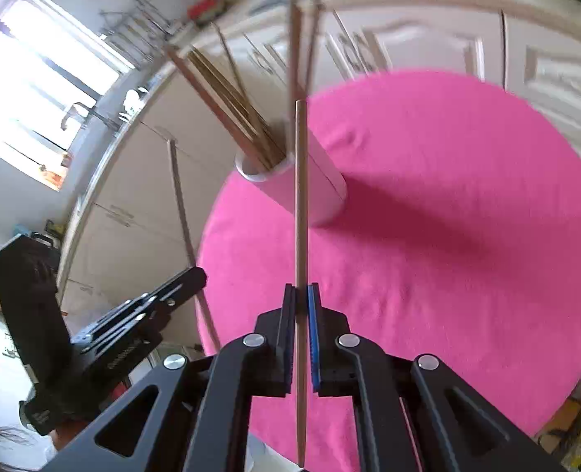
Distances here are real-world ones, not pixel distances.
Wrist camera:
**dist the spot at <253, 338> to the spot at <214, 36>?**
1099 mm.

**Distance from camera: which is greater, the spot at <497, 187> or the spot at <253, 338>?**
The spot at <497, 187>.

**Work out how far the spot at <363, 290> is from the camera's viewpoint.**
239 mm.

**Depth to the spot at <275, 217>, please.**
333 mm.

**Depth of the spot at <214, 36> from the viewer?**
747 mm.

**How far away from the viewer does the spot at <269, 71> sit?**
863 mm.

